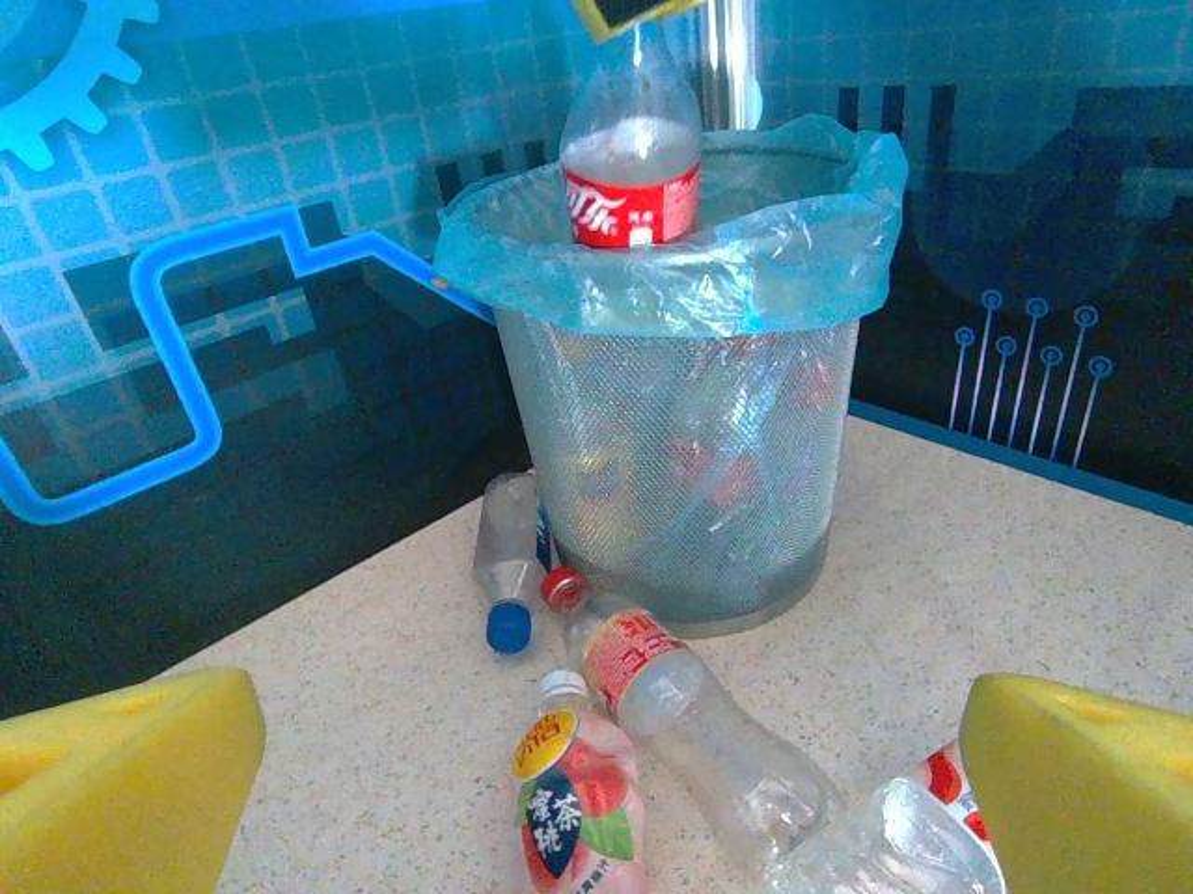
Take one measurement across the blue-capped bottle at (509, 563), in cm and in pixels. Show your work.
True size ≈ 5.1 cm
Edge pixels: (474, 563), (543, 563)
Size in the image = 543 - 474 = 69 px
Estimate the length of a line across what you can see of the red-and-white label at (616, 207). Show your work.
True size ≈ 6.5 cm
Edge pixels: (568, 209), (695, 205)
Size in the image = √((695 - 568)² + (209 - 205)²) = 127 px
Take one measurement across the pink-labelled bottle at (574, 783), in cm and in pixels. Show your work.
True size ≈ 6.2 cm
Edge pixels: (514, 788), (637, 779)
Size in the image = √((637 - 514)² + (788 - 779)²) = 123 px
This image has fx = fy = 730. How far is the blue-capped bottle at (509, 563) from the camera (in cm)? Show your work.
Distance from the camera = focal length · true size / size in the image = 730 · 5.1 / 69 = 54.0 cm
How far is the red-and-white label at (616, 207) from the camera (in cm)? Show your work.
Distance from the camera = focal length · true size / size in the image = 730 · 6.5 / 127 = 37.4 cm
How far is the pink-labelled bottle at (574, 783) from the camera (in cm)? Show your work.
Distance from the camera = focal length · true size / size in the image = 730 · 6.2 / 123 = 36.8 cm
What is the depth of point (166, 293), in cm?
47.2
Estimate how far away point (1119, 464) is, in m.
0.60
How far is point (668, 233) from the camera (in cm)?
36.8
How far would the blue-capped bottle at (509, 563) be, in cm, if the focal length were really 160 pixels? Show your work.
Distance from the camera = focal length · true size / size in the image = 160 · 5.1 / 69 = 11.8 cm
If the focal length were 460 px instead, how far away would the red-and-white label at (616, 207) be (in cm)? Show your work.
Distance from the camera = focal length · true size / size in the image = 460 · 6.5 / 127 = 23.5 cm
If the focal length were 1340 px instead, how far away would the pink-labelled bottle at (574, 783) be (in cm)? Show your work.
Distance from the camera = focal length · true size / size in the image = 1340 · 6.2 / 123 = 67.5 cm
